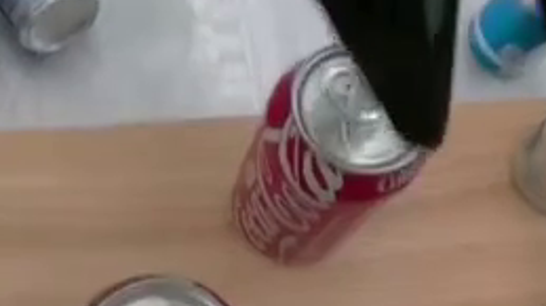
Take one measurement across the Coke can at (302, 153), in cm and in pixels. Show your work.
Actual span ≈ 5.7 cm
Edges: (266, 111), (359, 220)
Span in pixels = sqrt((359 - 266)^2 + (220 - 111)^2) = 143 px
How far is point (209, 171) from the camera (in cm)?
36.5
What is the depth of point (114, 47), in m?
0.42
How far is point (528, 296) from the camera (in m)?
0.37
